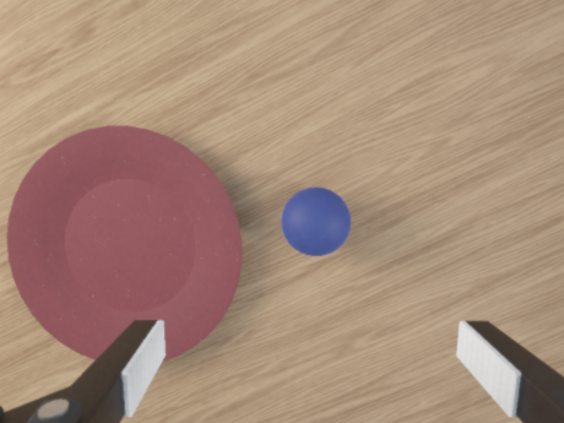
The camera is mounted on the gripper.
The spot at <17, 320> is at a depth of 41.9 centimeters.
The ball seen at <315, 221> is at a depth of 31.5 centimeters.
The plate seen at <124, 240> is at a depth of 39.5 centimeters.
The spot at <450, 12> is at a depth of 35.1 centimeters.
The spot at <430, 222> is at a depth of 37.4 centimeters.
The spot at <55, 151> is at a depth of 37.5 centimeters.
